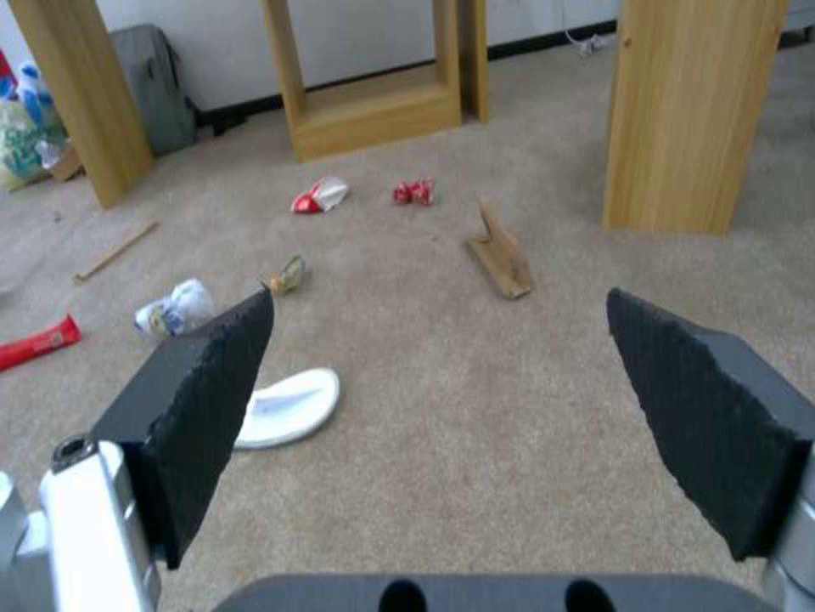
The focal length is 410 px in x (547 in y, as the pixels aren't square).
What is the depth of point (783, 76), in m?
1.322
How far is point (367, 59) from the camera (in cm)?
189.2
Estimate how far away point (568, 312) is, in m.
0.745
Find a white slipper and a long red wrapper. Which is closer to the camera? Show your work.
White slipper: at (287, 410), depth ≈ 65.7 cm
Long red wrapper: at (64, 334), depth ≈ 89.5 cm
Compare the depths: 65.7 < 89.5
Answer: white slipper
